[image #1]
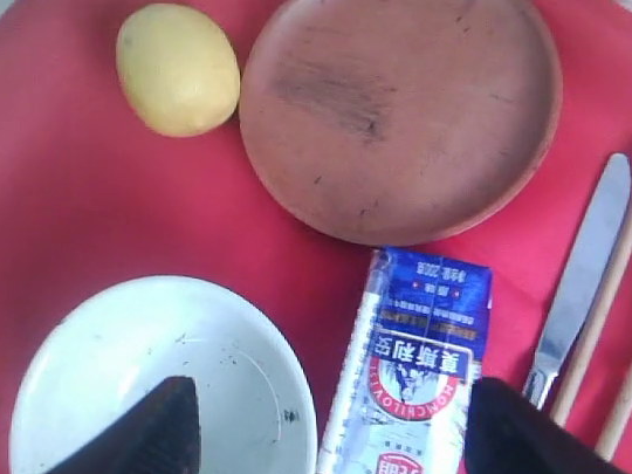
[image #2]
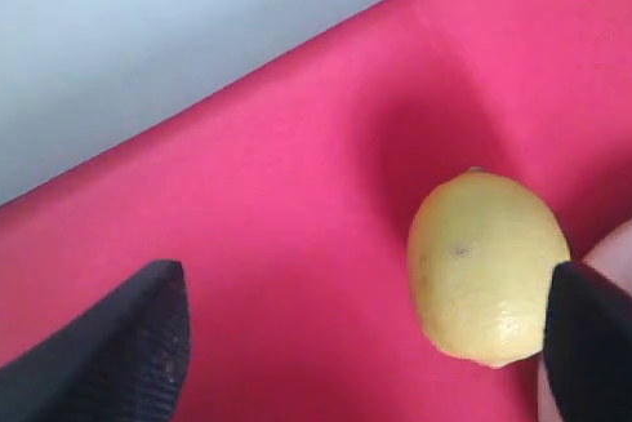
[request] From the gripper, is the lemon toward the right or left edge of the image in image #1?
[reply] left
